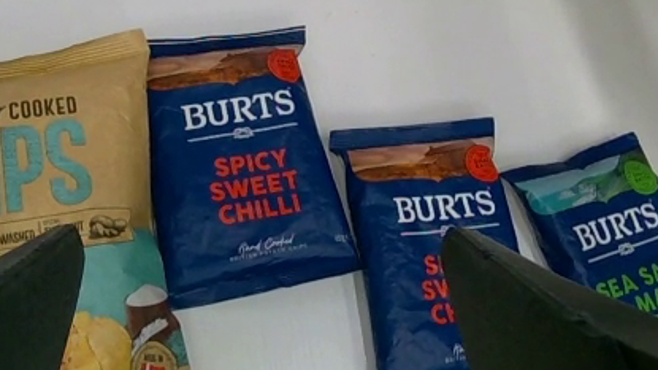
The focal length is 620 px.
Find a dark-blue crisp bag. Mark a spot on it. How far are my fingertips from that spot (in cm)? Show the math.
Where the fingertips would meet: at (267, 245), depth ≈ 14.9 cm
Dark-blue crisp bag: at (246, 199), depth ≈ 41.9 cm
Ahead = object depth - fingertip depth = 41.9 - 14.9 = 27.0 cm
Right of the fingertips ≈ -1.7 cm
Down from the fingertips ≈ 0.4 cm
Straight-line distance = sqrt(ahead^2 + right^2 + down^2) = sqrt(27.0^2 + (-1.7)^2 + 0.4^2) = 27.1 cm
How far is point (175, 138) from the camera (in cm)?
42.5
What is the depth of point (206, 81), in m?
0.438
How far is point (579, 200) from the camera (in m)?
0.453
